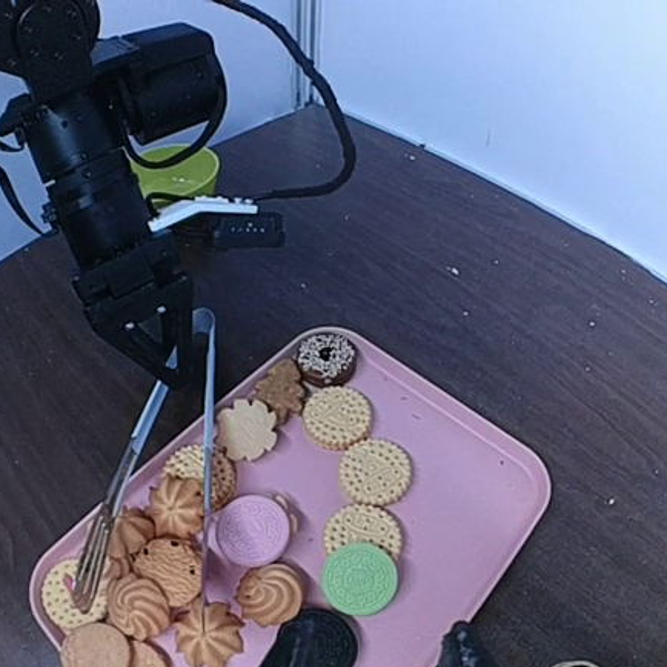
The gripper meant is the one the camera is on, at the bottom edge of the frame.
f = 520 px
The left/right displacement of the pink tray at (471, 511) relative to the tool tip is 6 cm to the right.
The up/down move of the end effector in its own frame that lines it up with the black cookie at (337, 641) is 16 cm down.
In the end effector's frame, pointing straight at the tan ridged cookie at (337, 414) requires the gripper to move down.
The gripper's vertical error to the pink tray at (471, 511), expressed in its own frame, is 13 cm down.
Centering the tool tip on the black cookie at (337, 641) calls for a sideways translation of 2 cm to the left.
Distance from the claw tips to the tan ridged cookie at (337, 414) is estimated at 27 cm.
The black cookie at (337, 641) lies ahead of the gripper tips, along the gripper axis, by 12 cm.
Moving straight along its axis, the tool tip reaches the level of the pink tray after 20 cm.
